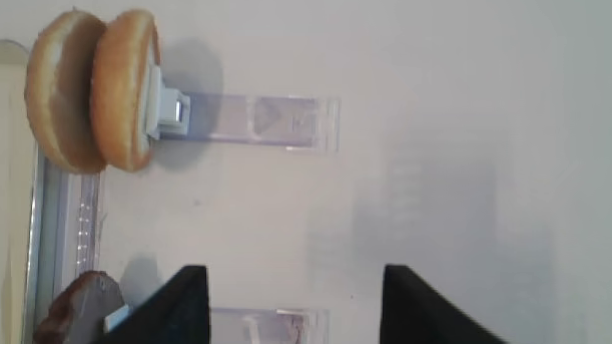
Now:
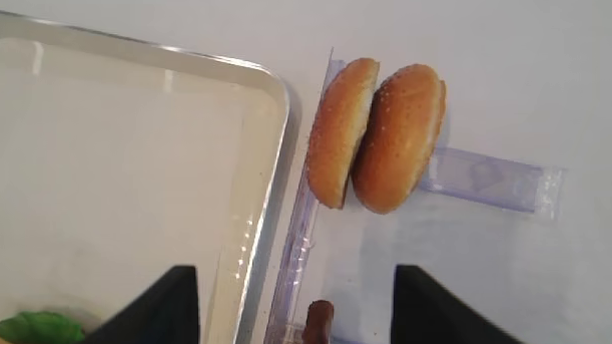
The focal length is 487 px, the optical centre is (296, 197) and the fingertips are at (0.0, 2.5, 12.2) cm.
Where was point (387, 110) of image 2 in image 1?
[94, 62]
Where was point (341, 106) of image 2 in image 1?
[35, 65]
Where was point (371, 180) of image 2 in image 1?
[96, 137]
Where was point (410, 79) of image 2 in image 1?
[113, 26]
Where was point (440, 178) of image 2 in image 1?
[217, 125]
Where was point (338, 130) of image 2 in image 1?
[33, 91]
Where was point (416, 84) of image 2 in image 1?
[116, 30]
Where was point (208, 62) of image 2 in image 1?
out of view
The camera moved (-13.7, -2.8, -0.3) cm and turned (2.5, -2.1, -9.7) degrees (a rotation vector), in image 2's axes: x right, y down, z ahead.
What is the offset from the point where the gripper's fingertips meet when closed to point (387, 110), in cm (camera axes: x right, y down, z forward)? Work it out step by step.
In image 1: (94, 62)
Lens distortion: small
Without the rotation = (94, 62) rotated by (-2.5, 2.1, 9.7) degrees = (140, 57)
Shift in x = 140 - 387 = -247 px
Pixels from centre = 140 - 296 = -156 px
Depth = (focal length * move right - pixels from centre * move ahead) / shift = (487 * (-13.7) - (-156) * (-0.3)) / (-247) = (-6671.9 - 46.8) / (-247) = -6718.7 / (-247) = 27.2 cm
Right of the camera = (x - centre x) * depth / focal length = (387 - 296) * 27.2 / 487 = 5.1 cm
Down from the camera = (y - centre y) * depth / focal length = (110 - 197) * 27.2 / 487 = -4.9 cm
Offset = (right, down, depth) - fingertips = (5.1, -4.9, 27.2) - (0.0, 2.5, 12.2) = (5.1, -7.4, 15.0) cm
Between the fingers? no
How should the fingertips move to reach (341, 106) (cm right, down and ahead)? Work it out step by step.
In image 1: (35, 65)
Lens distortion: small
Without the rotation = (35, 65) rotated by (-2.5, 2.1, 9.7) degrees = (84, 50)
Shift in x = 84 - 341 = -257 px
Pixels from centre = 84 - 296 = -212 px
Depth = (focal length * move right - pixels from centre * move ahead) / shift = (487 * (-13.7) - (-212) * (-0.3)) / (-257) = (-6671.9 - 63.6) / (-257) = -6735.5 / (-257) = 26.2 cm
Right of the camera = (x - centre x) * depth / focal length = (341 - 296) * 26.2 / 487 = 2.4 cm
Down from the camera = (y - centre y) * depth / focal length = (106 - 197) * 26.2 / 487 = -4.9 cm
Offset = (right, down, depth) - fingertips = (2.4, -4.9, 26.2) - (0.0, 2.5, 12.2) = (2.4, -7.4, 14.0) cm
Between the fingers? no
